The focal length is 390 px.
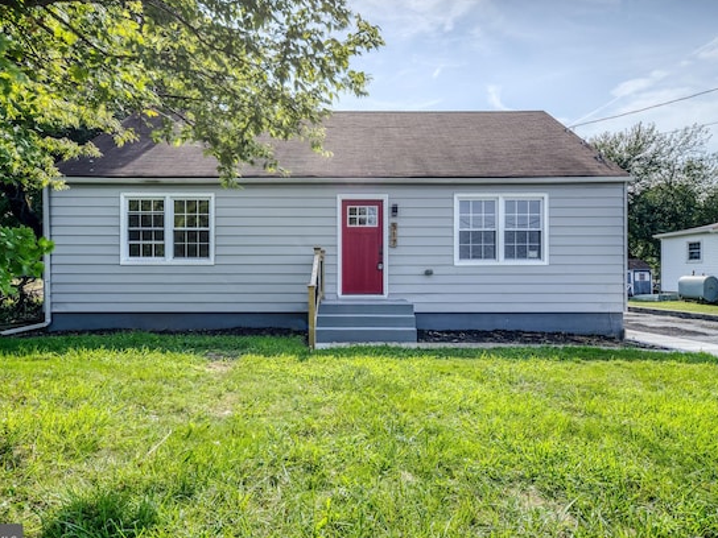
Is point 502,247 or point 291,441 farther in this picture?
point 502,247

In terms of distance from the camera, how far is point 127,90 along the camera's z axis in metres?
3.33

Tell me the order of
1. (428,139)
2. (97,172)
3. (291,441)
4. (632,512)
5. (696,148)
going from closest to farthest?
1. (632,512)
2. (291,441)
3. (97,172)
4. (428,139)
5. (696,148)

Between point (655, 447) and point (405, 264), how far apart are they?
535 cm

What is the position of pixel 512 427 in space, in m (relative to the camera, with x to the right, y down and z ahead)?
(1.13, 1.17, 2.89)

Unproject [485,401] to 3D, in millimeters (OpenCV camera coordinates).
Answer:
(1120, 1180, 3490)

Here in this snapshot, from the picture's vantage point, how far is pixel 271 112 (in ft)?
13.2

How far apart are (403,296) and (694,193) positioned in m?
27.5

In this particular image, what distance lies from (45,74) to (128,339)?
12.7ft

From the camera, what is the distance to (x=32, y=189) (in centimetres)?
929

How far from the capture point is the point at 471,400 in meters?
3.51

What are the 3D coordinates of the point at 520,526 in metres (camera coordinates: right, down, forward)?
(0.76, 1.21, 1.84)

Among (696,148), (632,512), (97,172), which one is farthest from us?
(696,148)

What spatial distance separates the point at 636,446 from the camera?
8.66 ft

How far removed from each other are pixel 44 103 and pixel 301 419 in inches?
146

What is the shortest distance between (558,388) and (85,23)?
18.4ft

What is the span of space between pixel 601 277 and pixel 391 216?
4259 mm

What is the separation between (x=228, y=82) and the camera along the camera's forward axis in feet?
13.0

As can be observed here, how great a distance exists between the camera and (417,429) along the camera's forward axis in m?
2.88

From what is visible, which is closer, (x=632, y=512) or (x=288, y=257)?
(x=632, y=512)

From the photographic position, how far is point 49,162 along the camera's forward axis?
4970mm

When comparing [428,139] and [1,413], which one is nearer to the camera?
[1,413]

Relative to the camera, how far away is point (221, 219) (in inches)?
299
